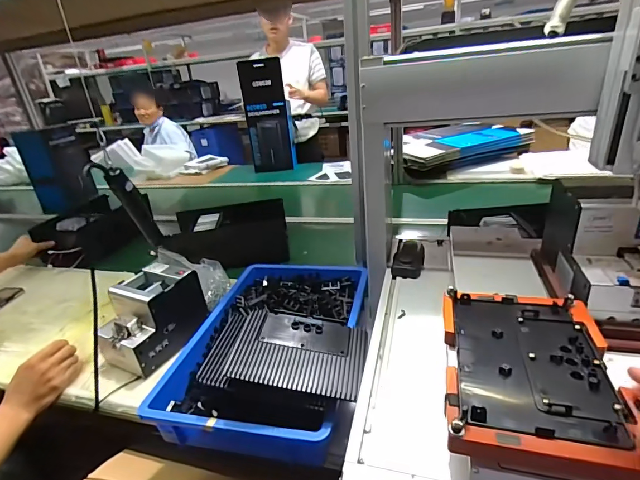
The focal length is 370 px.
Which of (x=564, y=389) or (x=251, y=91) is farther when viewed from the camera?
(x=251, y=91)

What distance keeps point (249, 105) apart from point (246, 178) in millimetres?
388

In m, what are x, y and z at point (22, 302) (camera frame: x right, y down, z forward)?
(-0.889, 0.186, 1.101)

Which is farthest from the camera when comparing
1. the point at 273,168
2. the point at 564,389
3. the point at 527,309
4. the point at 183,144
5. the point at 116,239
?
the point at 183,144

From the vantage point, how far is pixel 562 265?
1.812 ft

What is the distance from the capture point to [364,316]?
0.685 m

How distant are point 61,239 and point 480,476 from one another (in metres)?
1.473

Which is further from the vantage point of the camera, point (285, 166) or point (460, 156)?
point (285, 166)

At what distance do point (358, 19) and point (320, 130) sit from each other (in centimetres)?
188.1

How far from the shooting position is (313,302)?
2.570ft

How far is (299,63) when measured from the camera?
2092mm

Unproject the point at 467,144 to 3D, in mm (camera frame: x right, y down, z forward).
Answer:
(635, -413, 1617)

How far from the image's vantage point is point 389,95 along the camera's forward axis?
0.566 m

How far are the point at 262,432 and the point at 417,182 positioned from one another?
129.4cm

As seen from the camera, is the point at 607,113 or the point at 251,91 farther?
the point at 251,91

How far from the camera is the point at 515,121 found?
6.093 ft

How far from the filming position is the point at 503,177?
1.540 metres

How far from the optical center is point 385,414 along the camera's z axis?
16.59 inches

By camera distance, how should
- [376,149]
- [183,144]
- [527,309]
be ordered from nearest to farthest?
1. [527,309]
2. [376,149]
3. [183,144]

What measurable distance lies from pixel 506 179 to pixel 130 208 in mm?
1380

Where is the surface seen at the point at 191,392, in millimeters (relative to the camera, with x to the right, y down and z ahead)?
(-219, 258, 632)

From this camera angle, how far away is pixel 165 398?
0.602 metres

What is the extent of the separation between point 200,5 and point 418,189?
1.535 metres
